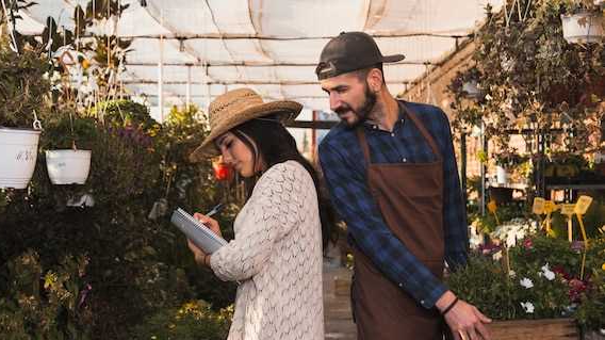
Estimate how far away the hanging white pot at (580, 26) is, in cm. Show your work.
Edges: (561, 27), (604, 27)
True size: about 18.8 cm
Size in the image = 604 - 561 = 43 px
Focal length: about 970 px
Distance from the camera = focal length * true size / size in the image = 970 * 18.8 / 43 = 424.1 cm
